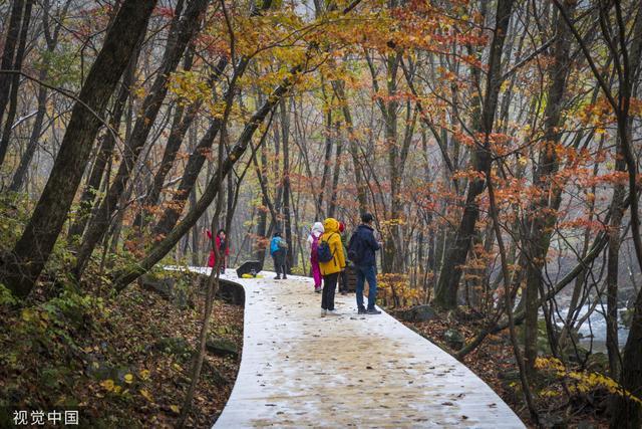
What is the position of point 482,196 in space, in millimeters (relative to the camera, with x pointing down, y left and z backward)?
(-364, -3246, -12164)

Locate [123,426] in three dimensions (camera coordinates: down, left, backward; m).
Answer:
(1.78, 1.66, -5.08)

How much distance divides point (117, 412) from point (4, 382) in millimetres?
1135

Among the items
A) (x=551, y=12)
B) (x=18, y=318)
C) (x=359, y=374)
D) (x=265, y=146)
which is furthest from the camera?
(x=265, y=146)

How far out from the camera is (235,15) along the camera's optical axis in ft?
27.6

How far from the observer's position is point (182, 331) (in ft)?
35.6

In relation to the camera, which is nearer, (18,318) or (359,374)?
(18,318)

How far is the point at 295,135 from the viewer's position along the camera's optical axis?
2814cm

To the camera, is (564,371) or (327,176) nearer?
(564,371)

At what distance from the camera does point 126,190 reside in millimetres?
9117

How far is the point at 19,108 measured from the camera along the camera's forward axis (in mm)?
27016

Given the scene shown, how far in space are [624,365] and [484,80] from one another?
14.6 meters

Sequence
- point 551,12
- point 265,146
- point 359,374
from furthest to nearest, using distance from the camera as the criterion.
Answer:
point 265,146, point 551,12, point 359,374

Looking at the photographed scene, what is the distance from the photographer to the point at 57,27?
14.7 meters

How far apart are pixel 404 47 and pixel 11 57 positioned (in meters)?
6.31

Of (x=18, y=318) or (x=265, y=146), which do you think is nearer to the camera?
(x=18, y=318)

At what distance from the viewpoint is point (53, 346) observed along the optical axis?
560cm

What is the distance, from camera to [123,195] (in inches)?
364

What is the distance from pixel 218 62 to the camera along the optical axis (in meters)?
15.7

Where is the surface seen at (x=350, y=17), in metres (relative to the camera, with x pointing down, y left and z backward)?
(-2.85, -0.43, -8.76)

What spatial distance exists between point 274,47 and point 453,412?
5.52m

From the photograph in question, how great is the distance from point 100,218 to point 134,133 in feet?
7.03

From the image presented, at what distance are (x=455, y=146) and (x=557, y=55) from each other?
10.2 m
